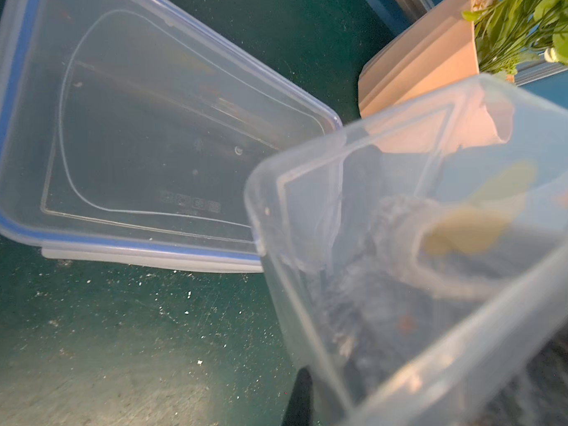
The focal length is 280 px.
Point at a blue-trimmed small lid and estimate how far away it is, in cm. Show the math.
Pixel: (131, 117)
Endpoints: (61, 257), (193, 18)
Apparent size = sqrt((193 - 61)^2 + (257 - 18)^2) = 273 px
Physical size ≈ 22.6 cm
Depth = focal length * physical size / apparent size = 280 * 22.6 / 273 = 23.2 cm
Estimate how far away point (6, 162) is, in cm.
18.2
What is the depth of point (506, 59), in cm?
35.5
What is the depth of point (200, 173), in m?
0.27
